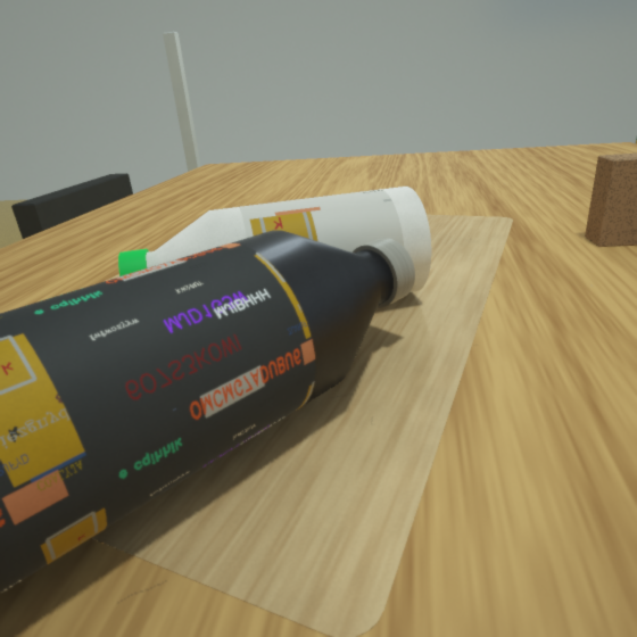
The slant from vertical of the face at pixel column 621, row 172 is 0 degrees.
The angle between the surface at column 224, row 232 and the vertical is 52 degrees.
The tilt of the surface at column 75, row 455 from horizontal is 74 degrees.
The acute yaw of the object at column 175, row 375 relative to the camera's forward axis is 48 degrees.
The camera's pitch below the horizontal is 25 degrees.
